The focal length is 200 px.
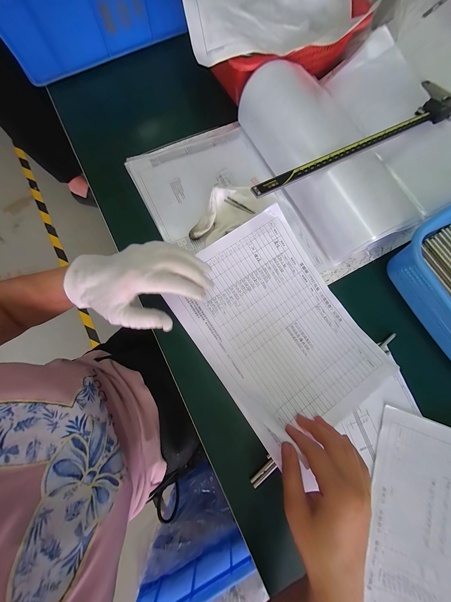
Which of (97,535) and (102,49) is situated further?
(102,49)

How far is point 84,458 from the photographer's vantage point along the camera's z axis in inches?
7.80

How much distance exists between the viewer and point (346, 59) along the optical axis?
14.09 inches

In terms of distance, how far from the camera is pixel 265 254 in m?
0.300

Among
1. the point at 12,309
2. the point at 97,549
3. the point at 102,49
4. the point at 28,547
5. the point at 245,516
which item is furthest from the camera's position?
the point at 102,49

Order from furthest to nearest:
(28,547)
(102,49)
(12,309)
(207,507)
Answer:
(207,507), (102,49), (12,309), (28,547)

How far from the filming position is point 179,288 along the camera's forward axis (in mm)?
214

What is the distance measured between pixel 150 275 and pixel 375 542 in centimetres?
41.4

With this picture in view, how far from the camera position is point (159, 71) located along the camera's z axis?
1.365ft

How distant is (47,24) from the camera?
30.8 centimetres

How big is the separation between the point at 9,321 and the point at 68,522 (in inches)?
9.34

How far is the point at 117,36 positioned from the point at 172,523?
1134 millimetres

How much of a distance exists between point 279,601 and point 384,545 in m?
0.144

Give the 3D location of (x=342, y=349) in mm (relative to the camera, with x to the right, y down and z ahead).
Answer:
(170, 70, 291)

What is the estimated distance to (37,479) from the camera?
16.8cm

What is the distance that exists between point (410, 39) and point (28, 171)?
1.553 metres

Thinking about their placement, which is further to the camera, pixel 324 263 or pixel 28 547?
pixel 324 263

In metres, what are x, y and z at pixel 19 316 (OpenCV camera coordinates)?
(-0.268, 0.020, 0.260)

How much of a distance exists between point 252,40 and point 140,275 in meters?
0.349

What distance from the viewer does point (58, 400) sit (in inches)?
8.06

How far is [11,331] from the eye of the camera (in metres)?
0.279

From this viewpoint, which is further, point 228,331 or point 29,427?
point 228,331

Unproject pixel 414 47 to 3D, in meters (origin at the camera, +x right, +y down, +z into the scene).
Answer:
(0.328, -0.439, 0.346)
